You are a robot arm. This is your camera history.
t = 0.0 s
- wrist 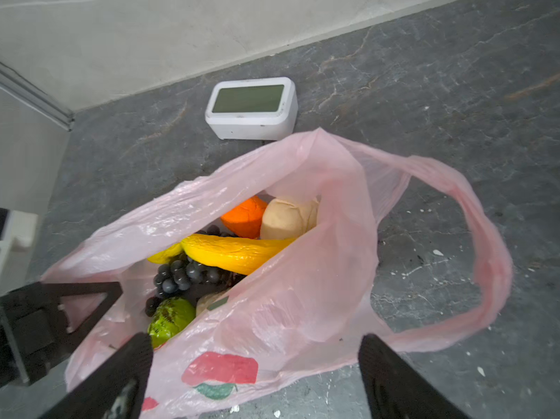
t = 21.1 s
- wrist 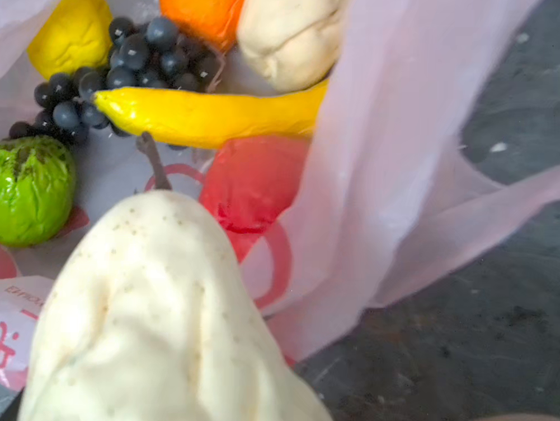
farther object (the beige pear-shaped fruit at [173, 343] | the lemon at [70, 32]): lemon
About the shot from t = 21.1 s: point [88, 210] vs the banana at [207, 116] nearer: banana at [207, 116]
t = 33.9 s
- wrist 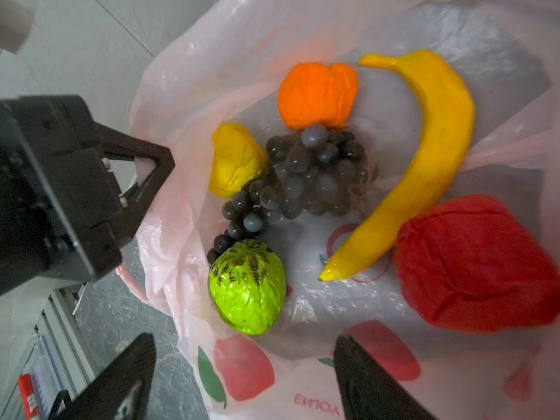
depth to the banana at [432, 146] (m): 0.184
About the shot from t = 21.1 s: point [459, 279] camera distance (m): 0.227
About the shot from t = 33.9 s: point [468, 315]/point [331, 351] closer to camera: point [468, 315]
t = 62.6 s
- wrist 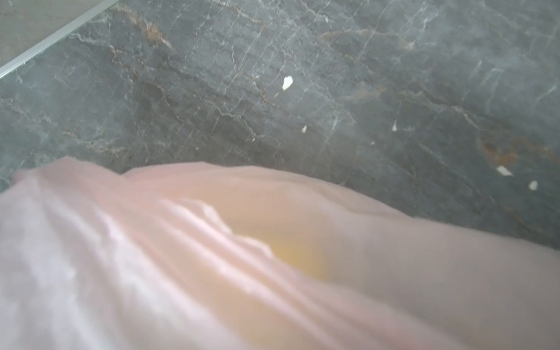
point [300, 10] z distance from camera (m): 0.180
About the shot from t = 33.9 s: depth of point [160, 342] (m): 0.265
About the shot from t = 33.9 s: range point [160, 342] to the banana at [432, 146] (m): 0.325
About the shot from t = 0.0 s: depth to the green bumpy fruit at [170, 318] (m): 0.261
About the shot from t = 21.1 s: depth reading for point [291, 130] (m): 0.214
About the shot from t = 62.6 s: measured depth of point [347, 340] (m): 0.073
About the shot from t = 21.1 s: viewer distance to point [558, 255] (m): 0.231
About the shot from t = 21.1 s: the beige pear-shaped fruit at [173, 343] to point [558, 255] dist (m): 0.219
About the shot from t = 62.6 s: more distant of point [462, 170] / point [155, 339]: point [462, 170]
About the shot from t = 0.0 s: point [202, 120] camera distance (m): 0.427
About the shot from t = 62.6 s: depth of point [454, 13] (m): 0.181
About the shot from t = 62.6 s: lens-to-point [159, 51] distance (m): 0.168
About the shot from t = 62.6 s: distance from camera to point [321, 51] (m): 0.171
